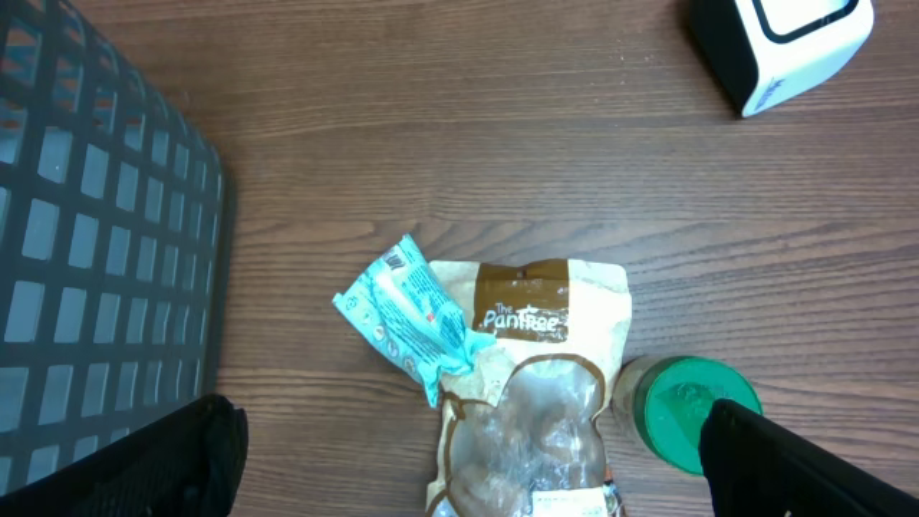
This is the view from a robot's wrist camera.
The lateral move that lines the hand up with the teal packet at (397, 306) is 0.045 m to the left.
The snack pouch at (521, 453) appears at a camera distance of 0.313 m.
The left/right displacement of the snack pouch at (521, 453) relative to the tool tip is 0.042 m to the right.
To bring the jaws onto the snack pouch at (521, 453) vertically in the wrist view, the gripper should travel 0.182 m down.
